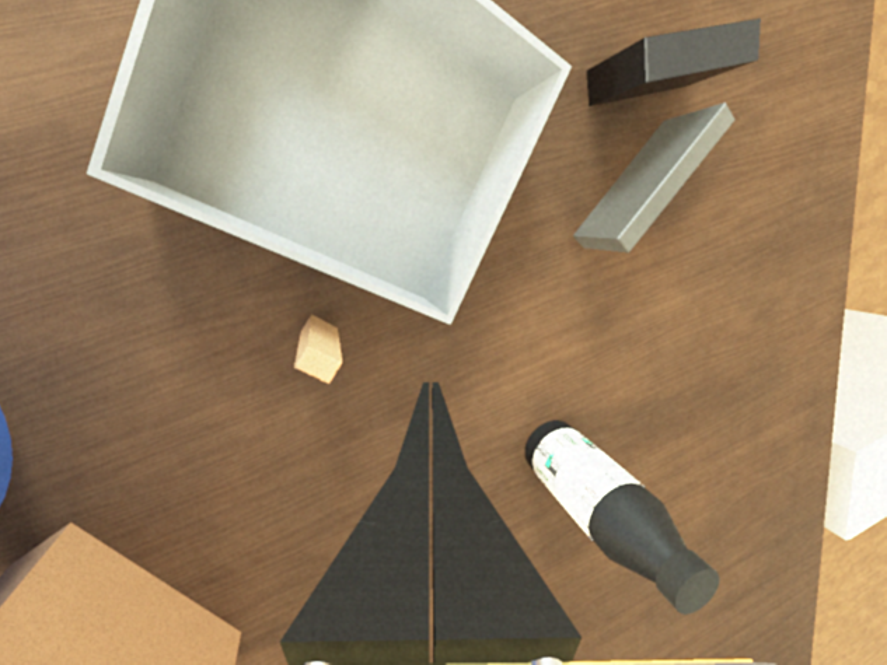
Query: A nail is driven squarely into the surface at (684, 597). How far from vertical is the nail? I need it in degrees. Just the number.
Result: 1
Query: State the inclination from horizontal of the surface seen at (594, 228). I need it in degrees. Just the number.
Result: 90
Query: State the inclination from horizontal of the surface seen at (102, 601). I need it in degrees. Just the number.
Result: 90
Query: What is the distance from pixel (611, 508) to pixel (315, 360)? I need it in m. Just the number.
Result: 0.202
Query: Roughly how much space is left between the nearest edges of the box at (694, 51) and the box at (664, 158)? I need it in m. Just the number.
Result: 0.019
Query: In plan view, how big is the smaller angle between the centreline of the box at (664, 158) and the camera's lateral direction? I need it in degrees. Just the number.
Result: 50
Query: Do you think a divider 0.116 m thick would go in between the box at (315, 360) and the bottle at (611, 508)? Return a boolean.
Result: true
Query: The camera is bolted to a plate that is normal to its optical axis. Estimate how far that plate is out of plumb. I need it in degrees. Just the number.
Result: 66
